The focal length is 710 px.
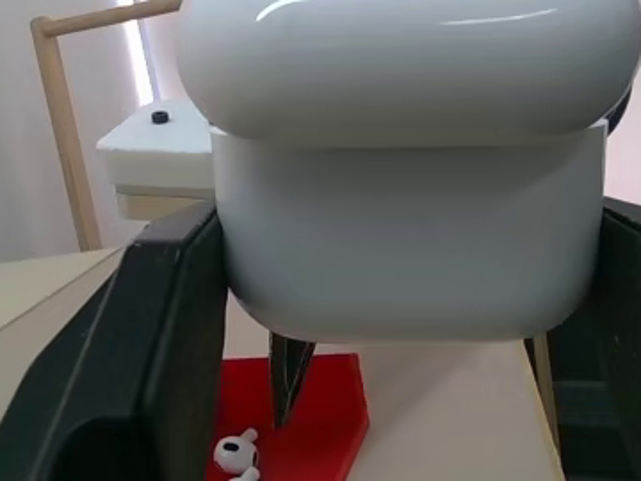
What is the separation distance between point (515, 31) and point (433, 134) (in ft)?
0.05

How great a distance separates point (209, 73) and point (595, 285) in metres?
0.05

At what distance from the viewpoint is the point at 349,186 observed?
0.274ft

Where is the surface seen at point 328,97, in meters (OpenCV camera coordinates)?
(0.001, -0.015, 0.073)

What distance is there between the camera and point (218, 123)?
3.13 inches

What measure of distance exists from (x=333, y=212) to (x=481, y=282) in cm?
2.0

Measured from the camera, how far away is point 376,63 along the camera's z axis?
0.07 m

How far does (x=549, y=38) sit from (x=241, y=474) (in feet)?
0.84

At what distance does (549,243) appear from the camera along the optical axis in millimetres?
83

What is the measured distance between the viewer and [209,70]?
0.242 feet

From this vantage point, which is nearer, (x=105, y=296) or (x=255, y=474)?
(x=105, y=296)

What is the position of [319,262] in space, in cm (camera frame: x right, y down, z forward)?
(0.0, 0.3, 8.7)

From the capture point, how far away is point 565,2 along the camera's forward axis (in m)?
0.07

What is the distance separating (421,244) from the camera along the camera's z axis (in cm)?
8.5

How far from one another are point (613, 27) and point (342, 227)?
0.123 ft

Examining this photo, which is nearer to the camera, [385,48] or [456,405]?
[385,48]

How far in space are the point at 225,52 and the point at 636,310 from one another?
2.07 inches

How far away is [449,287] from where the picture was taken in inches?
3.40

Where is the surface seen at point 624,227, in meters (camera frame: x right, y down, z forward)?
(0.035, -0.002, 0.080)

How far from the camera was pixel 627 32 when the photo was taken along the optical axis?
6.9 centimetres

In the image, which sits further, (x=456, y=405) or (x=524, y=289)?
(x=456, y=405)
